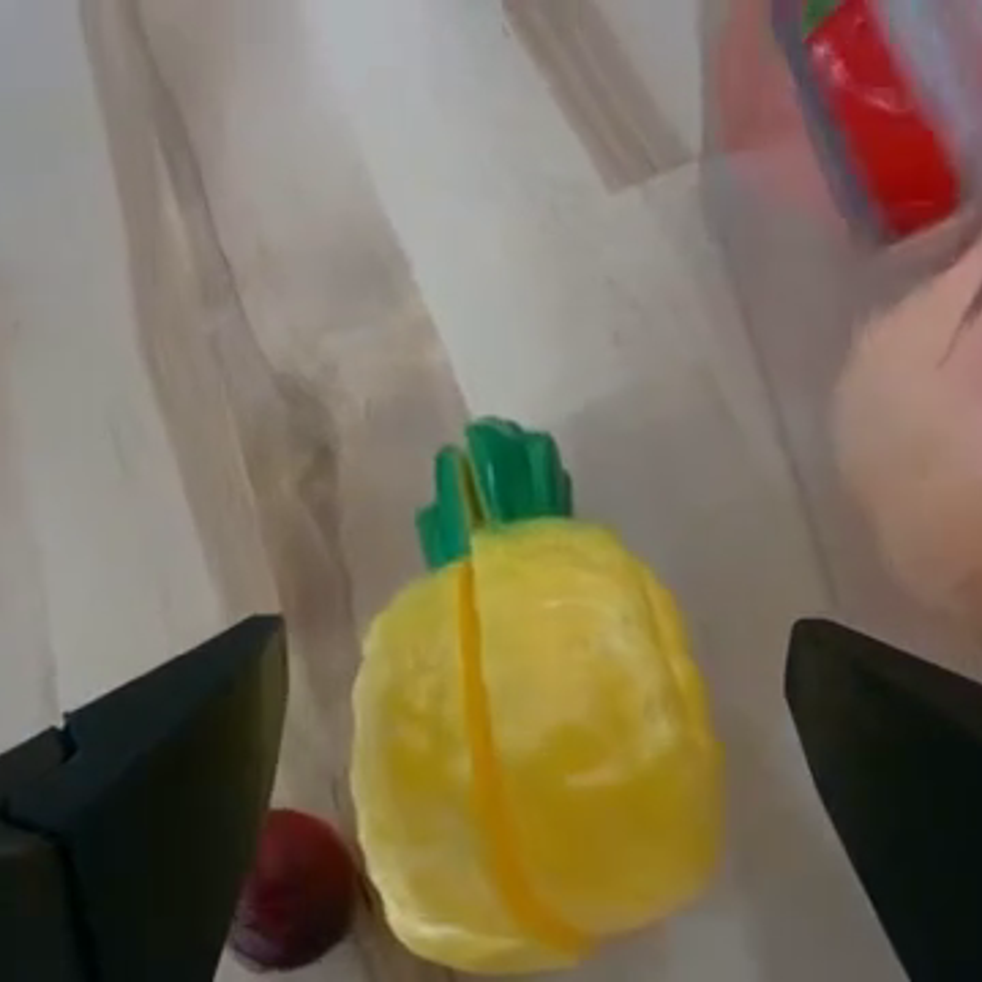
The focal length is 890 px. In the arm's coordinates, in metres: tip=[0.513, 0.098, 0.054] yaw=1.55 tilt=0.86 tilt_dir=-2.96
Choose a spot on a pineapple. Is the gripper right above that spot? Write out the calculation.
Pineapple: pixel (533, 743)
Going straight down, the gripper lands at: (542, 653)
Gap right in the picture ~ -0.002 m
Gap up in the picture ~ -0.012 m
Picture right, in the arm's axes = (cos(yaw), sin(yaw)) = (cos(1.55), sin(1.55)) = (0.021, 1.000)
Picture up, in the arm's axes = (-sin(yaw), cos(yaw)) = (-1.000, 0.021)
Move = gap right * picture right + gap up * picture up = -0.002 * (0.021, 1.000) + (-0.012) * (-1.000, 0.021) = (0.012, -0.002) m
Goal = tip + move = (0.513, 0.098) + (0.012, -0.002) = (0.525, 0.096) m
Length of the move = sqrt(0.012**2 + (-0.002)**2) = 0.012 m
Lined up (within 0.02 m)? 0.012 < 0.02, so yes
